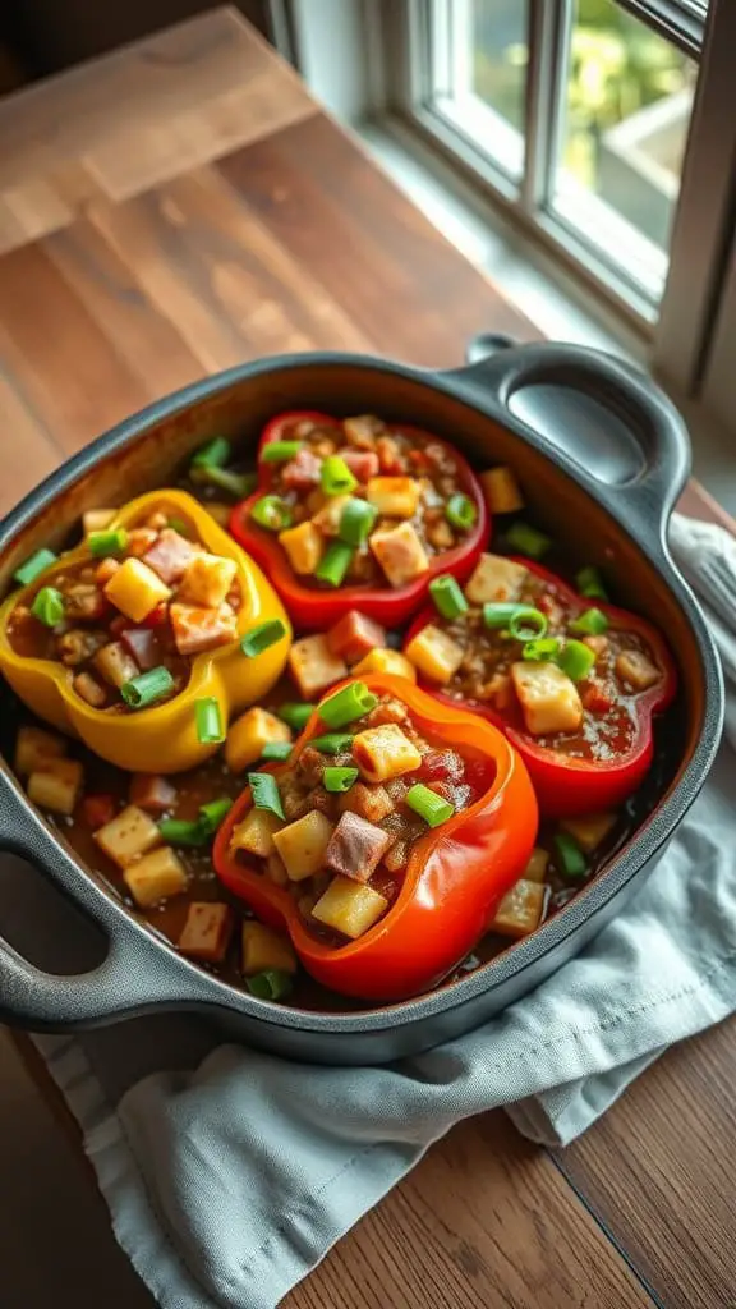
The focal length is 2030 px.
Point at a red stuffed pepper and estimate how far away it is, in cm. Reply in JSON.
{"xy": [381, 837], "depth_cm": 61.0}
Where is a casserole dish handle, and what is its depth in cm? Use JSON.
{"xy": [590, 422], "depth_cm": 70.3}
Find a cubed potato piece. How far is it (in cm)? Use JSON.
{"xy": [350, 908], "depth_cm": 60.7}
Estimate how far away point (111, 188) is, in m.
0.83
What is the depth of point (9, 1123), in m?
0.66
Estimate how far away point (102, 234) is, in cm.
82.2
